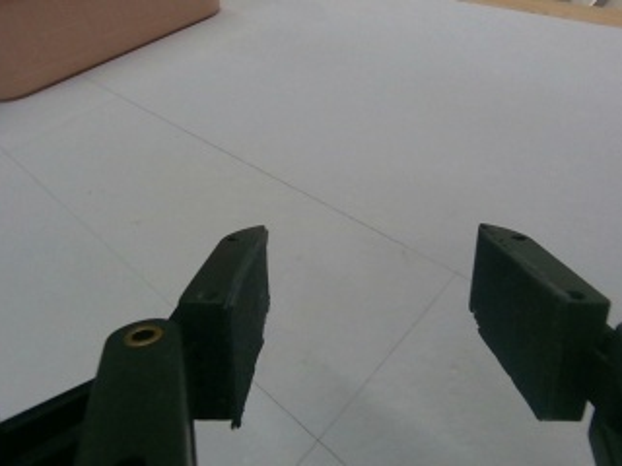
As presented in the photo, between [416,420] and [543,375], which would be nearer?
[543,375]

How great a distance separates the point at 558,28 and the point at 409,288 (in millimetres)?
302

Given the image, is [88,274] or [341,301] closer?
[341,301]

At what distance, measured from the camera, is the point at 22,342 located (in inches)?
7.63

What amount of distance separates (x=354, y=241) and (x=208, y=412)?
0.143 metres

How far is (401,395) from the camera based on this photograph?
0.505ft

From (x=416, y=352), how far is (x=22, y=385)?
6.37 inches

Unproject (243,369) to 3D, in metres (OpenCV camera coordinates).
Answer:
(-0.012, 0.025, 0.079)

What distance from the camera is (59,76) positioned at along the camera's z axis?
37.6cm

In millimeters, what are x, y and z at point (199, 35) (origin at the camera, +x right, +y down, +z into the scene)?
(-109, -194, 419)

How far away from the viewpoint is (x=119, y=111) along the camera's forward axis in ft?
1.088

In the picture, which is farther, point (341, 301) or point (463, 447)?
point (341, 301)

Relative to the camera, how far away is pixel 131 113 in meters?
0.326

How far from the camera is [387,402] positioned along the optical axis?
6.01 inches

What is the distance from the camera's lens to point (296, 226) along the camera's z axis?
0.731 feet

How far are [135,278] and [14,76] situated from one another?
258 millimetres

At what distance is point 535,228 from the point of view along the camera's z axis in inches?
7.87
